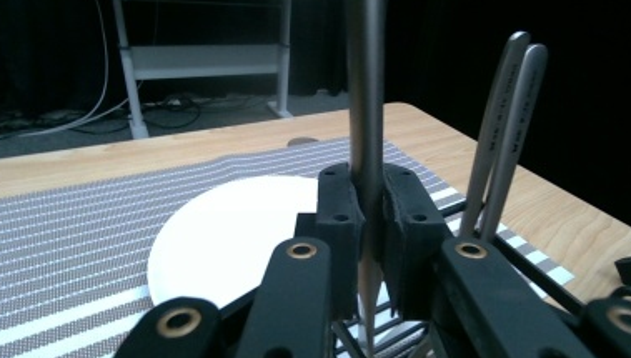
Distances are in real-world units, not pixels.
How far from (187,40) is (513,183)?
1.762 m

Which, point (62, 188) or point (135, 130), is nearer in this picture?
point (62, 188)

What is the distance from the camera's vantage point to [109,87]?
176.6 cm

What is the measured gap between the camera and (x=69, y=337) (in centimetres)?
23.2

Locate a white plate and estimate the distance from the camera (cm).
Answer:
(227, 243), 30.4 cm

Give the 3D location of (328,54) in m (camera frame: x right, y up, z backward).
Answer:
(0.087, 0.793, -2.285)

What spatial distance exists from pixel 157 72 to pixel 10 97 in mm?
659

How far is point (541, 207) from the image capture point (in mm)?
405

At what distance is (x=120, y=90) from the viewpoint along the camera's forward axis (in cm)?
179.1

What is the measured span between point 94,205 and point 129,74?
143.8 cm

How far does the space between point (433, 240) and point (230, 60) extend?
1835 millimetres

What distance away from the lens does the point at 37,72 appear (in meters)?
1.630

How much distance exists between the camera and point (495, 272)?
65 mm

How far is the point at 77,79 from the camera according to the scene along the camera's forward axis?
1.710 metres

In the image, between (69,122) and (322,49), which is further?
(322,49)

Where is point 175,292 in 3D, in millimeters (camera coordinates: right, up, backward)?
(-96, -78, -252)

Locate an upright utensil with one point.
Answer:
(367, 75)

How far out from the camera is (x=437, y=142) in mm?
519

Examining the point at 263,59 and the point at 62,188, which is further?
the point at 263,59
